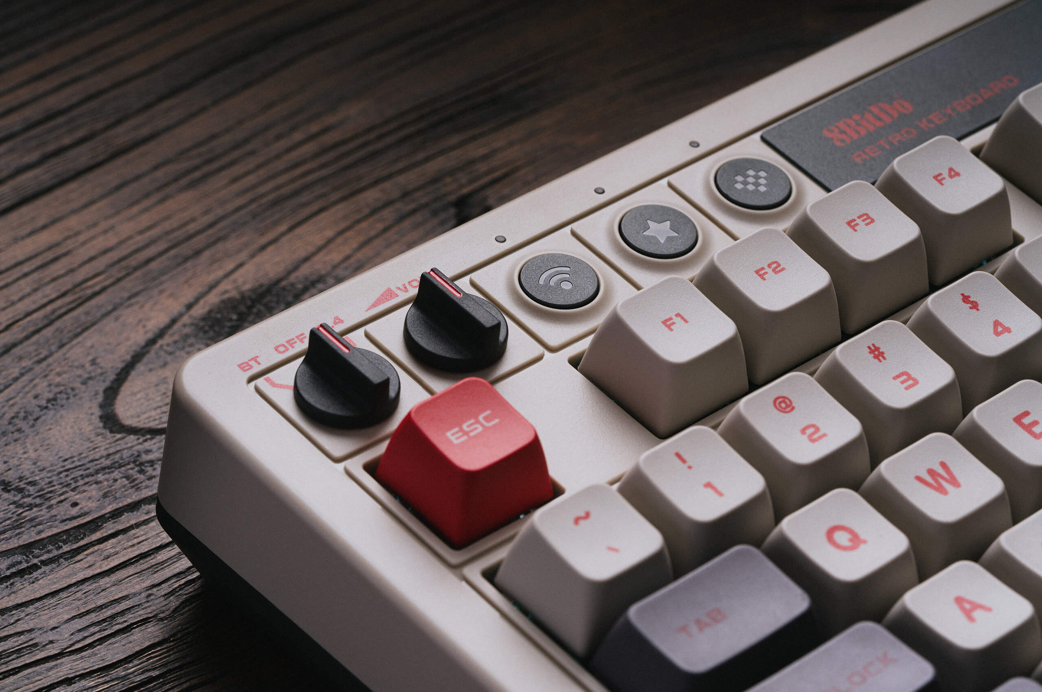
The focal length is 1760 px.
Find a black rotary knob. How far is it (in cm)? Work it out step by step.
Location: (453, 326)
Opposite edges: (414, 300), (498, 359)
Span in the image = sqrt((498 - 414)^2 + (359 - 300)^2) = 103 px
True span: about 1.6 cm
Distance from the camera = focal length * true span / span in the image = 1760 * 1.6 / 103 = 27.3 cm
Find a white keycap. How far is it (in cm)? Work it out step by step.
Location: (585, 566)
Opposite edges: (524, 607), (647, 522)
Span in the image = sqrt((647 - 524)^2 + (607 - 522)^2) = 150 px
True span: about 2.0 cm
Distance from the camera = focal length * true span / span in the image = 1760 * 2.0 / 150 = 23.5 cm
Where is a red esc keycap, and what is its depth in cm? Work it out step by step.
Location: (466, 463)
Opposite edges: (389, 444), (549, 482)
Span in the image = sqrt((549 - 389)^2 + (482 - 444)^2) = 164 px
True span: about 2.3 cm
Distance from the camera = focal length * true span / span in the image = 1760 * 2.3 / 164 = 24.7 cm
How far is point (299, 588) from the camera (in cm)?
25.8
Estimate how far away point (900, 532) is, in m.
0.246
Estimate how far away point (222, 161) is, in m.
0.345
